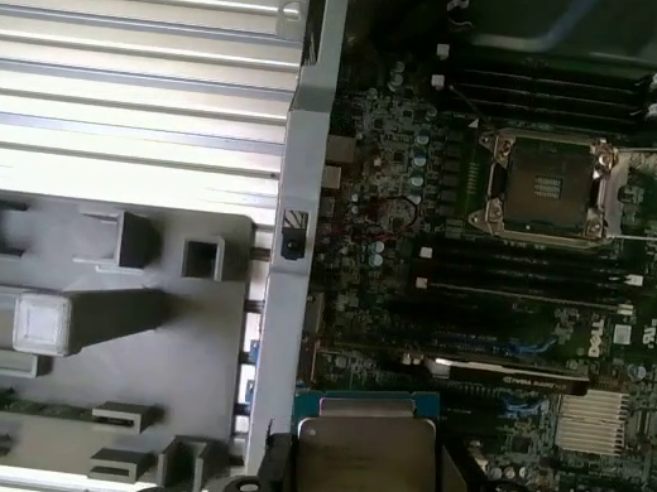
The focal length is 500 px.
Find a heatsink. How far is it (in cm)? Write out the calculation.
Position in the image: (591, 427)
Endpoints: (559, 417), (624, 425)
Span in pixels = √((624 - 559)² + (425 - 417)²) = 65 px
Real span ≈ 4.7 cm
Depth = focal length · real span / span in pixels = 500 · 4.7 / 65 = 36.2 cm
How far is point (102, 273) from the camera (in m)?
0.37
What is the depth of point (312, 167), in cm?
20.0
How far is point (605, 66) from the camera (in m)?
0.34
